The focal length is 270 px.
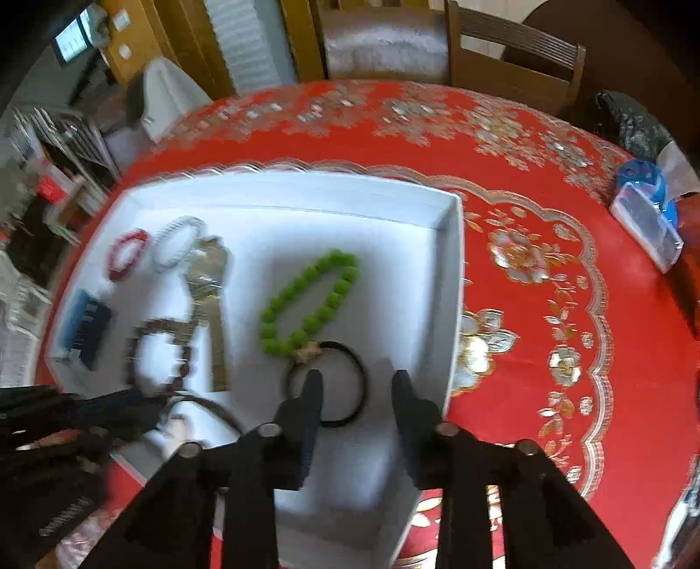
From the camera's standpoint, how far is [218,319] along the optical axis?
0.517ft

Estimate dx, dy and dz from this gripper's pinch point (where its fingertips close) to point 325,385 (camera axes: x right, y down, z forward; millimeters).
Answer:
(-15, 3, 10)

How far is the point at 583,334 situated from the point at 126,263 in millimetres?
393

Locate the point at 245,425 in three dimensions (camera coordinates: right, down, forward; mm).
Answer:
(-60, 64, 133)

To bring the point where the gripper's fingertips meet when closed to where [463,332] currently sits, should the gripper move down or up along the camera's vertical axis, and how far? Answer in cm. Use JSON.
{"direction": "up", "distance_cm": 2.4}

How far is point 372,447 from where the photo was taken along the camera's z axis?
124 mm

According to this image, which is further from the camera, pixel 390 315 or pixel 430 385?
pixel 390 315

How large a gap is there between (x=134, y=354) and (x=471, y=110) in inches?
17.39

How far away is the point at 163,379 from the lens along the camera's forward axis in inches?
5.76

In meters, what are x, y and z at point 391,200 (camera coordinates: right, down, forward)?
(0.025, -0.070, 0.162)

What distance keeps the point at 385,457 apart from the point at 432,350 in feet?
0.200

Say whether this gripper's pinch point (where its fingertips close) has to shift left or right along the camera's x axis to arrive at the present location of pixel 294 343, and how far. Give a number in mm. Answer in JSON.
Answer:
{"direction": "left", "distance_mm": 33}

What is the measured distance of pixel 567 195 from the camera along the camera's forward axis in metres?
0.182

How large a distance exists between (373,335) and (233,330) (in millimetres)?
86

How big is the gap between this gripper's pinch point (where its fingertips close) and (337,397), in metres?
0.015

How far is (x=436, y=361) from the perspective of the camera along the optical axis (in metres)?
0.127

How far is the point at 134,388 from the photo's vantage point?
0.473ft

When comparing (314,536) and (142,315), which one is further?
(142,315)

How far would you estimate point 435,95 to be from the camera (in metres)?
0.270

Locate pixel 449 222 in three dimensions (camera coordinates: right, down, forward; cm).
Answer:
(6.1, -5.6, 15.7)

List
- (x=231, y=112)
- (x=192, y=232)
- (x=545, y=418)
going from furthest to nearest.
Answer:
(x=231, y=112) > (x=192, y=232) > (x=545, y=418)

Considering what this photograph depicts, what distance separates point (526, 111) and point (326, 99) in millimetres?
294

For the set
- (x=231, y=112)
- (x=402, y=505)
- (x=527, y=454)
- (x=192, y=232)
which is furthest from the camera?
(x=231, y=112)

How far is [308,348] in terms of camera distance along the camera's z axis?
14.2 centimetres

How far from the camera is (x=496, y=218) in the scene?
175mm

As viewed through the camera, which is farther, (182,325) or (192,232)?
(192,232)

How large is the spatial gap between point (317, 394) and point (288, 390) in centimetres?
3.8
